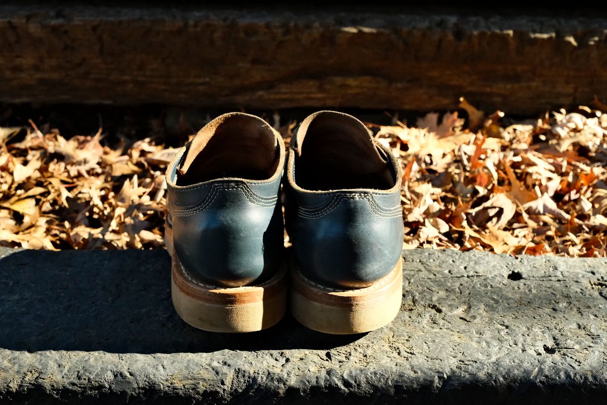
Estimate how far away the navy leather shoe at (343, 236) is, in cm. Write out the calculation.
Opposite edges: (340, 111), (345, 334)
True size across the line of sight ≈ 14.0 cm
Size in the image = sqrt((345 - 340)^2 + (334 - 111)^2) = 223 px
Focal length ≈ 1220 px
Depth = focal length * true size / size in the image = 1220 * 14.0 / 223 = 76.6 cm
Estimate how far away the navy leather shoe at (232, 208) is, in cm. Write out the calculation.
Opposite edges: (225, 113), (228, 333)
True size across the line of sight ≈ 13.8 cm
Size in the image = sqrt((228 - 225)^2 + (333 - 113)^2) = 220 px
Depth = focal length * true size / size in the image = 1220 * 13.8 / 220 = 76.5 cm
